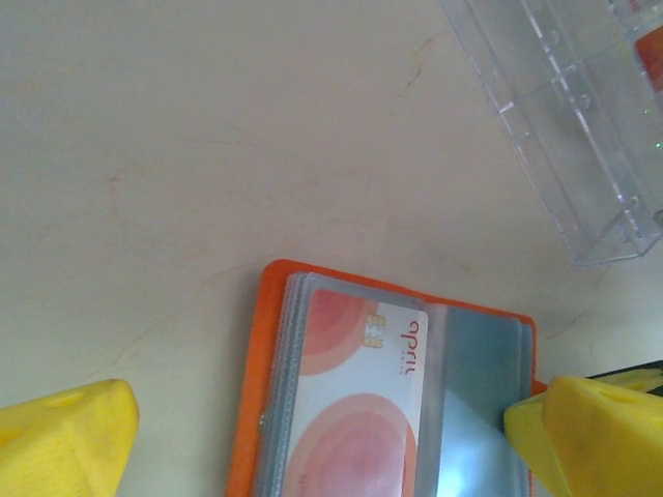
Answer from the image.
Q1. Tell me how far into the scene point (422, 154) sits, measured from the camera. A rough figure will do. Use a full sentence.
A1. Point (422, 154) sits 19 cm from the camera.

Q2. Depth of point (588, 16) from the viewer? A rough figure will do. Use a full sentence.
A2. Looking through the camera, point (588, 16) is about 21 cm away.

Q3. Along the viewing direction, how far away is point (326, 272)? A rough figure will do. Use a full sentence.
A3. Point (326, 272) is at a depth of 16 cm.

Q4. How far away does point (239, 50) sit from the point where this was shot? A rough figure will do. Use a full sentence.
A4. Seen from the camera, point (239, 50) lies at a depth of 16 cm.

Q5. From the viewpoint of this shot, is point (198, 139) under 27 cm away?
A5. yes

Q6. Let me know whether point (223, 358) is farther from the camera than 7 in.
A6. no

